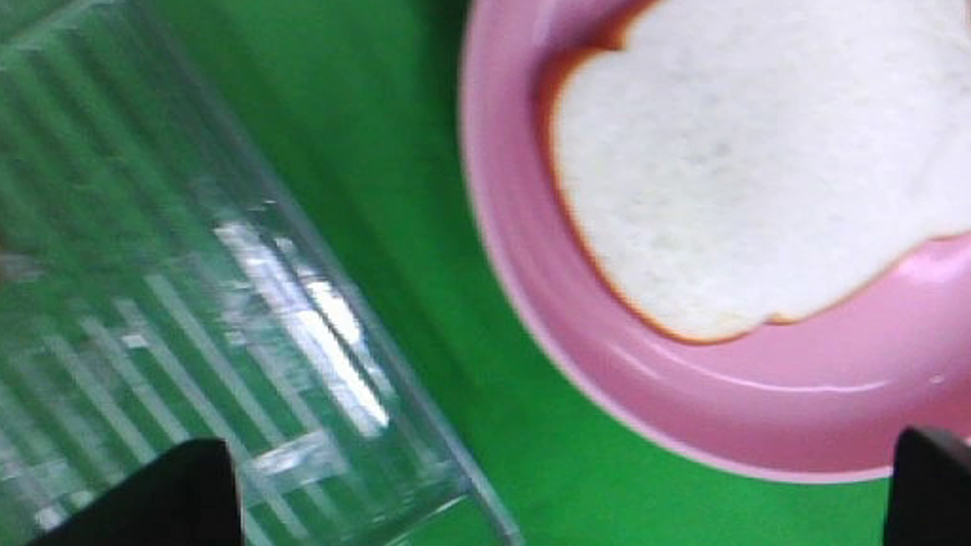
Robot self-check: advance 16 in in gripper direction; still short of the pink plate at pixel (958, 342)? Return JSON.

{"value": false}

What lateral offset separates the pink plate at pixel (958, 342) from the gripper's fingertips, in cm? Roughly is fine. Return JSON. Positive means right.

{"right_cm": 13}

